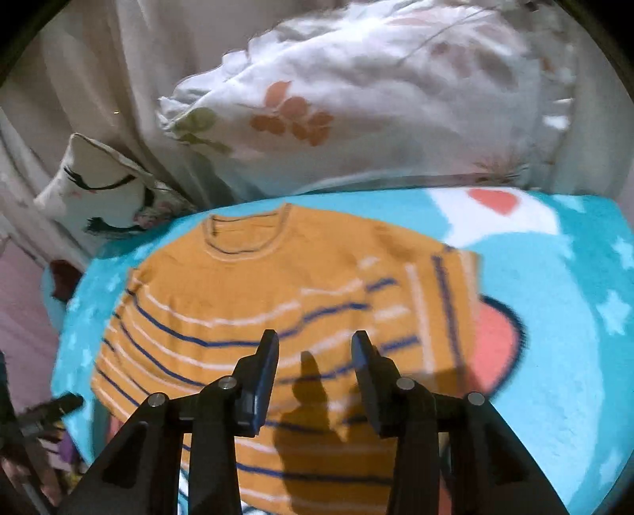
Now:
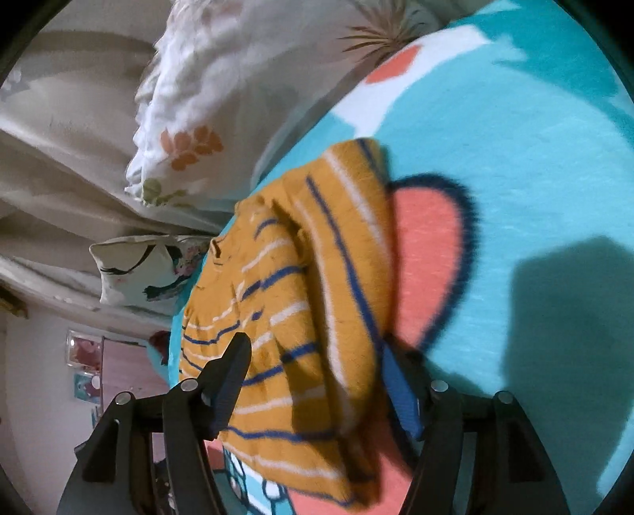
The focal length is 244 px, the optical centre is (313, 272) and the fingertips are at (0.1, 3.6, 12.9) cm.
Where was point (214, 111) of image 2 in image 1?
[357, 114]
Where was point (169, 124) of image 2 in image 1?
[299, 82]
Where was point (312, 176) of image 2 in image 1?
[441, 260]
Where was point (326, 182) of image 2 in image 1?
[455, 275]
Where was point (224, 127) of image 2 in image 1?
[343, 133]
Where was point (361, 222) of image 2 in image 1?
[472, 322]
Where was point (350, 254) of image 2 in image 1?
[460, 344]
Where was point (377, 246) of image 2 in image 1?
[473, 340]
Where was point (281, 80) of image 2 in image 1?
[424, 143]
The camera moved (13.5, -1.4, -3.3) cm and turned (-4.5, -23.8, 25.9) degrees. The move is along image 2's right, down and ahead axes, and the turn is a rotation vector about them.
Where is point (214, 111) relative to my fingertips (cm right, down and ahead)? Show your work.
Match in image 1: (357, 114)
Lens distortion: too large to triangulate
Depth ≈ 18.8 cm
Right of the camera ≈ -9.8 cm
Down from the camera ≈ -16.0 cm
Offset = (right, down, depth) − fingertips = (-9.8, -16.0, 18.8) − (0.1, 3.6, 12.9) = (-9.9, -19.6, 5.9) cm
Between the fingers? no
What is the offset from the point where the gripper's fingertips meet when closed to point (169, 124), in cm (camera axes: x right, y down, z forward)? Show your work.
Match in image 1: (299, 82)
Lens distortion: too large to triangulate
Depth ≈ 19.7 cm
Right of the camera ≈ -15.9 cm
Down from the camera ≈ -16.4 cm
Offset = (right, down, depth) − fingertips = (-15.9, -16.4, 19.7) − (0.1, 3.6, 12.9) = (-16.0, -20.0, 6.8) cm
Between the fingers? no
